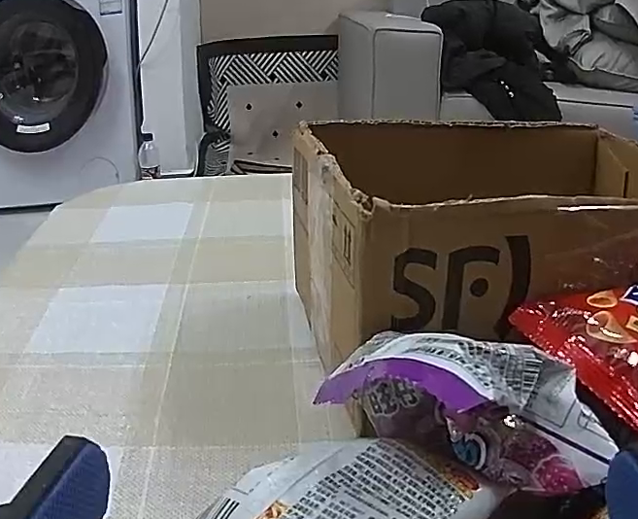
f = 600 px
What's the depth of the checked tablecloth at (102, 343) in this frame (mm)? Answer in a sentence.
I'd say 320 mm.
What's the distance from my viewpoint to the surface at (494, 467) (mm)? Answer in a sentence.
I'd estimate 155 mm.
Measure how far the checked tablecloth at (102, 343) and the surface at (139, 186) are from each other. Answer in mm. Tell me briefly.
Somewhere around 292 mm.
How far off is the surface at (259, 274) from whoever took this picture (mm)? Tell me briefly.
Looks like 401 mm.
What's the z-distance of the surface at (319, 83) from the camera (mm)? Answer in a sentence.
That's 2362 mm.
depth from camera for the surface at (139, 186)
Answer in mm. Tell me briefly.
Somewhere near 580 mm.
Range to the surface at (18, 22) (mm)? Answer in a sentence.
That's 1593 mm.
